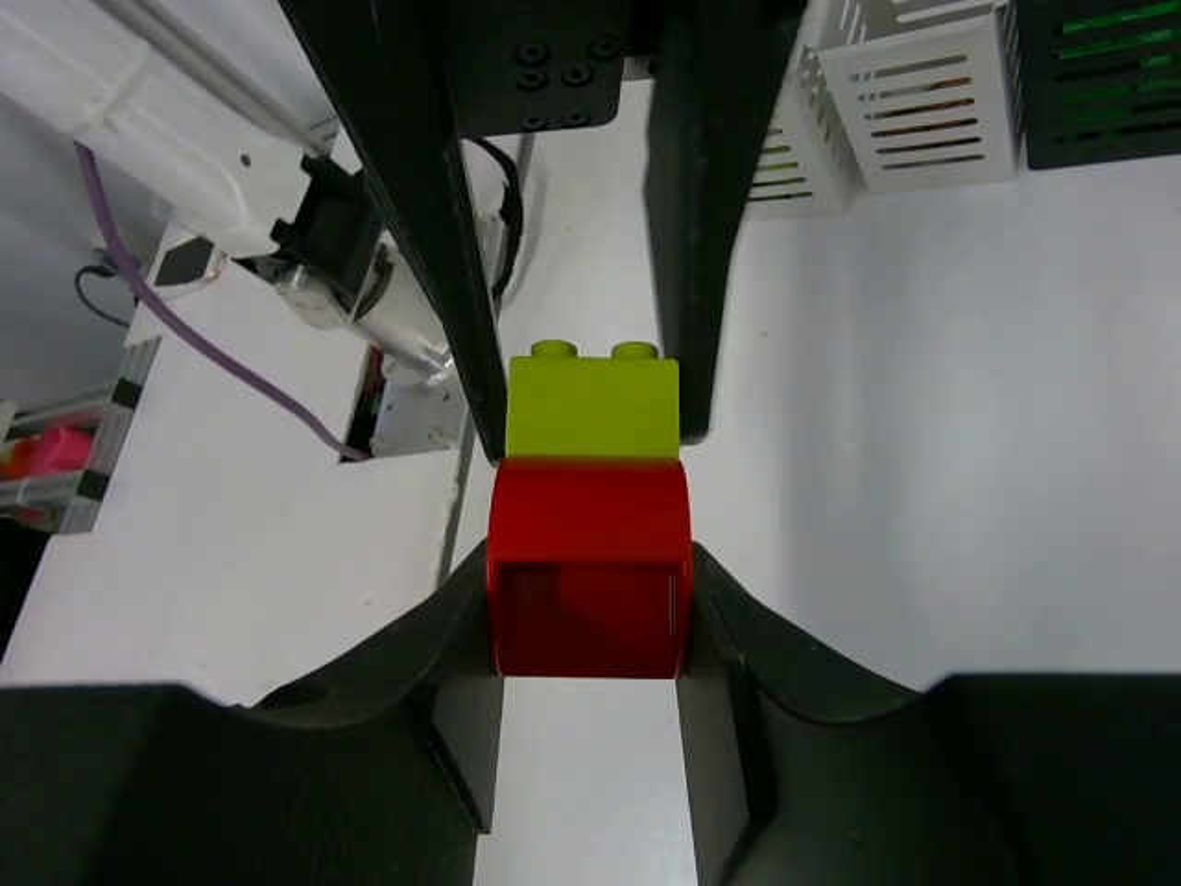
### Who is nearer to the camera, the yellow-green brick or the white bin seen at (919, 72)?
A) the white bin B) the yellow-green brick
B

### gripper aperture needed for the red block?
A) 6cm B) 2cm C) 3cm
C

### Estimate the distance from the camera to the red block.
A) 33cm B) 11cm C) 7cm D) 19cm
B

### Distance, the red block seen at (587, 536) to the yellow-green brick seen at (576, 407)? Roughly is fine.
3cm

